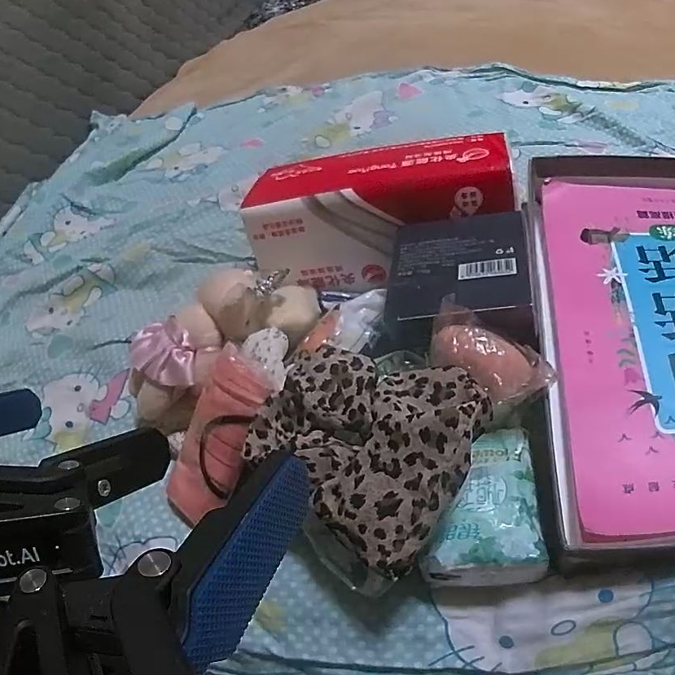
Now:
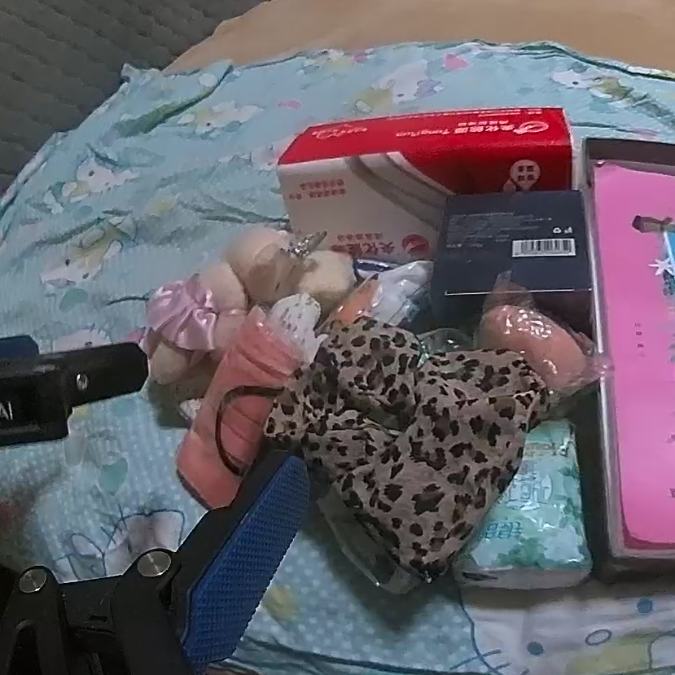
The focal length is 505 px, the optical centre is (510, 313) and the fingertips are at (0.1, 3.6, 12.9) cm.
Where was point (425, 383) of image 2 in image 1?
[381, 402]
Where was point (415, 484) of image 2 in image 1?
[376, 493]
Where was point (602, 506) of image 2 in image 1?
[555, 505]
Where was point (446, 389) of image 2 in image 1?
[399, 405]
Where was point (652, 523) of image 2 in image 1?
[607, 517]
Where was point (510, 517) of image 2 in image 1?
[467, 519]
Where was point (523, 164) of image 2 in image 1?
[466, 190]
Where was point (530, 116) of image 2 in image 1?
[472, 143]
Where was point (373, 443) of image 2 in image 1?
[338, 458]
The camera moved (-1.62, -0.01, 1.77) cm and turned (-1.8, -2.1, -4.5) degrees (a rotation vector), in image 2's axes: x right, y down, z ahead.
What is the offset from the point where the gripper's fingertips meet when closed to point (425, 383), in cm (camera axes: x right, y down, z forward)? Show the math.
Same point in image 1: (381, 402)
Lens distortion: too large to triangulate
Depth ~ 18.0 cm
Right of the camera = (x - centre x) * depth / focal length = (425 - 510) * 18.0 / 505 = -3.0 cm
Down from the camera = (y - centre y) * depth / focal length = (383 - 313) * 18.0 / 505 = 2.5 cm
Offset = (right, down, depth) - fingertips = (-3.0, 2.5, 18.0) - (0.1, 3.6, 12.9) = (-3.1, -1.1, 5.1) cm
Between the fingers? no
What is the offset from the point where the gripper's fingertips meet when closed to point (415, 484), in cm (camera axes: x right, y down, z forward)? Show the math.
Same point in image 1: (376, 493)
Lens distortion: too large to triangulate
Depth ~ 15.7 cm
Right of the camera ~ -3.1 cm
Down from the camera ~ 5.6 cm
Offset = (right, down, depth) - fingertips = (-3.1, 5.6, 15.7) - (0.1, 3.6, 12.9) = (-3.2, 2.0, 2.8) cm
Between the fingers? no
